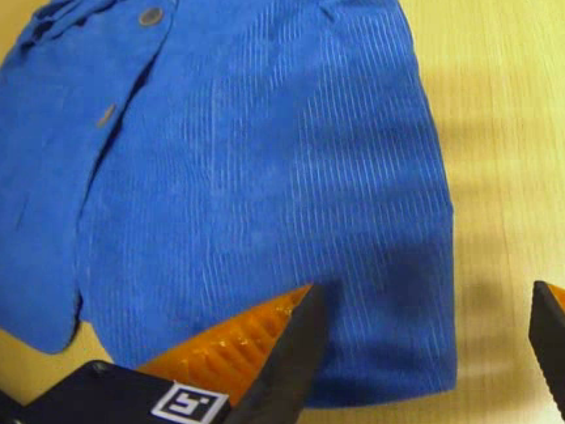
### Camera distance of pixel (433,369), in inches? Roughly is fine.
6

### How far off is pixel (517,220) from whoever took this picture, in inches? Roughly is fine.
7

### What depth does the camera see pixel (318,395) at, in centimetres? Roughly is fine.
17

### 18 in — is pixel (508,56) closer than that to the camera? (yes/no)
yes

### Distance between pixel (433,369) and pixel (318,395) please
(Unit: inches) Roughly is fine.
2

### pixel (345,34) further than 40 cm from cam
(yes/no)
no

